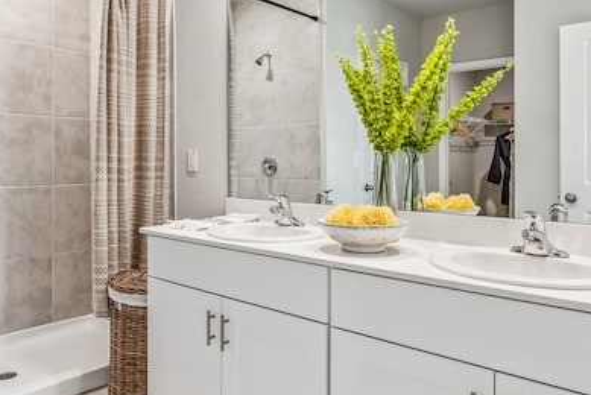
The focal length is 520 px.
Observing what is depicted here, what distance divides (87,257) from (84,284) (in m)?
0.17

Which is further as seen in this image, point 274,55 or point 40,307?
point 40,307

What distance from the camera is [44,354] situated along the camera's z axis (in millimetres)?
2715

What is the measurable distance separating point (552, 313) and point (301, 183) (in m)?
1.21

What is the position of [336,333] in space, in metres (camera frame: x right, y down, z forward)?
(0.11, 0.37, 1.50)

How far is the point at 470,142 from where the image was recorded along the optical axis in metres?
1.79

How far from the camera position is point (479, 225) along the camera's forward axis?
1782 mm

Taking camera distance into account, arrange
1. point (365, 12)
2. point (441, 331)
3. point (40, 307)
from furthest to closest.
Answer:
point (40, 307) > point (365, 12) > point (441, 331)

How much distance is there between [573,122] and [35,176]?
2.68 metres

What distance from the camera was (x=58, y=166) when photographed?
3.02 m

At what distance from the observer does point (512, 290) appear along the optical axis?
1213 millimetres

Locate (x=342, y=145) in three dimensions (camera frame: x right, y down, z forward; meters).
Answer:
(0.18, -0.21, 2.06)

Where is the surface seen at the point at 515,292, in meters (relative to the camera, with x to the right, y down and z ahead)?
(0.46, 0.20, 1.21)

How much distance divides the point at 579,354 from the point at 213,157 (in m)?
1.79

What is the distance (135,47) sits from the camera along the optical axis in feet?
8.53

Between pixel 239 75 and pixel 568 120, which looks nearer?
pixel 568 120

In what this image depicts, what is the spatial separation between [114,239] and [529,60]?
78.8 inches

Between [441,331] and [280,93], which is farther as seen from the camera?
[280,93]

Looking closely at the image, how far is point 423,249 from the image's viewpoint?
66.5 inches

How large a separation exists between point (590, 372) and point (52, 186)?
2793 millimetres

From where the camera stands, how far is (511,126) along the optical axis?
1704mm

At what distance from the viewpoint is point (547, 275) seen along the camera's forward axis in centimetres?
152

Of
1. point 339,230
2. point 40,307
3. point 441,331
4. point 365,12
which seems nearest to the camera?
point 441,331
